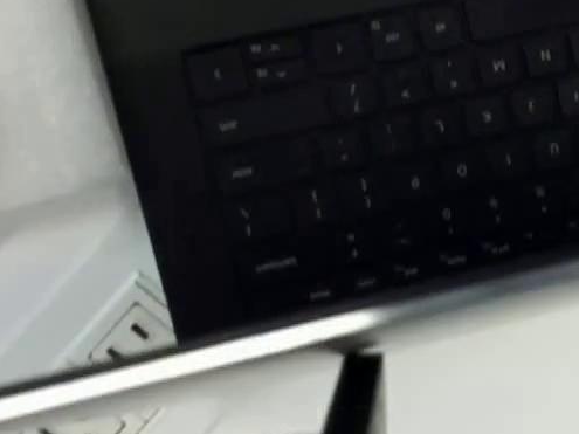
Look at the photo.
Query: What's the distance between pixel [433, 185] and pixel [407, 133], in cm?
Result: 2.1 cm
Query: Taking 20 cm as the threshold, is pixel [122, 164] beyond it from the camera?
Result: Yes
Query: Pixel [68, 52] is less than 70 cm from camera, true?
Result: Yes
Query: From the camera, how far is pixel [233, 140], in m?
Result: 0.320 m
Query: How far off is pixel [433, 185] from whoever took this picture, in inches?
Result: 12.5 in
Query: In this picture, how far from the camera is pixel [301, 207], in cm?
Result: 31.8 cm
